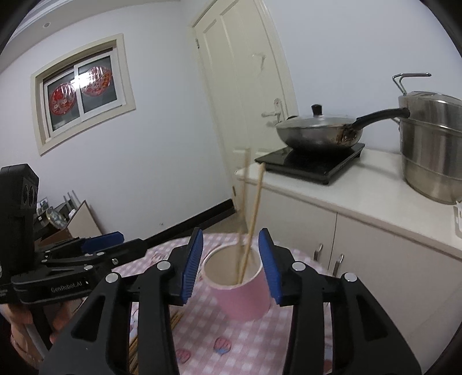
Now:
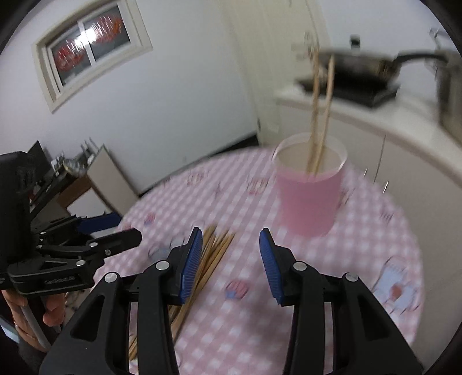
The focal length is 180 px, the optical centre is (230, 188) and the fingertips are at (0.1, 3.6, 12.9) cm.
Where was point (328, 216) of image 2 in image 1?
[261, 304]
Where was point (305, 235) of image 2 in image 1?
[239, 320]
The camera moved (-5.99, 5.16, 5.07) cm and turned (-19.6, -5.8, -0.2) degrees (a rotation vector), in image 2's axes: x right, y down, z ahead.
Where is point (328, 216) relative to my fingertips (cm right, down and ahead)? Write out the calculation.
In image 1: (261, 304)
Lens distortion: too large to triangulate
Depth by eye ≈ 18.4 cm
Right of the camera ≈ 11.4 cm
Down from the camera ≈ 3.3 cm
From the fingertips = (right, down, depth) - fingertips = (11.4, 3.3, 18.4) - (0.1, 3.6, 12.9) = (11.3, -0.3, 5.5) cm
Between the fingers? no
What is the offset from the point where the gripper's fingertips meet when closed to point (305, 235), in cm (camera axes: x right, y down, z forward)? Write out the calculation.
In image 1: (239, 320)
Lens distortion: too large to triangulate
Depth by eye ≈ 21.1 cm
Right of the camera ≈ 9.6 cm
Down from the camera ≈ 6.1 cm
From the fingertips = (right, down, depth) - fingertips = (9.6, 6.1, 21.1) - (0.1, 3.6, 12.9) = (9.5, 2.5, 8.2) cm
Between the fingers? no
